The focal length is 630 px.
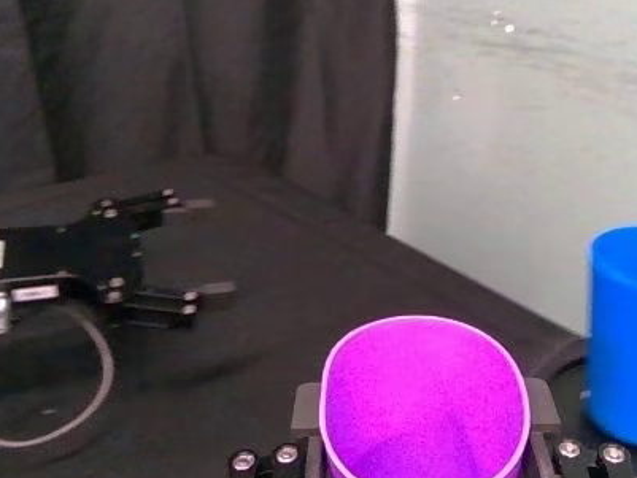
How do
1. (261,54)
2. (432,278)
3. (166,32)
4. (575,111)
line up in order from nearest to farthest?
(432,278)
(575,111)
(166,32)
(261,54)

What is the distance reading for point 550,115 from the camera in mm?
790

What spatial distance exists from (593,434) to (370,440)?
0.503 ft

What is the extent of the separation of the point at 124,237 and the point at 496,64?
615 millimetres

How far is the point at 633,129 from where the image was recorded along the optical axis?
70.4cm

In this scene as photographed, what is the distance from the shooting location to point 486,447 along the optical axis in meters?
0.165

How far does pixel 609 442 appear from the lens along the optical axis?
0.272m

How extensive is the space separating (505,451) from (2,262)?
319 millimetres

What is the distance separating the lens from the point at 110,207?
1.389ft

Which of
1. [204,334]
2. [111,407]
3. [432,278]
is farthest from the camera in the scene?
[432,278]

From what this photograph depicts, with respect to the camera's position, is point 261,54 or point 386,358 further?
point 261,54

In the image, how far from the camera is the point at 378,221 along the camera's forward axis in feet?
3.465

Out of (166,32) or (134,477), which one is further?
(166,32)

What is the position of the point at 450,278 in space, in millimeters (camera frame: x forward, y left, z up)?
(587, -125, -37)

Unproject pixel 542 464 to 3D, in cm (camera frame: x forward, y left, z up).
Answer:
(13.8, -5.0, -5.0)

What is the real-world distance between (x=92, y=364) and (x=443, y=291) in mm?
296

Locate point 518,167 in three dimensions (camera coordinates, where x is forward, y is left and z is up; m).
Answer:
(0.860, -0.284, 0.101)

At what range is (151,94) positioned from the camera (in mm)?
836

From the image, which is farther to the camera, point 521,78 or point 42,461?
point 521,78

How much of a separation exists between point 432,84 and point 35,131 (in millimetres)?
552

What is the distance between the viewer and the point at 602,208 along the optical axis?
771mm

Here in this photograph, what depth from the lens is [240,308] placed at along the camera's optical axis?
0.552 meters

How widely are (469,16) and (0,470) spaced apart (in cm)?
75.3
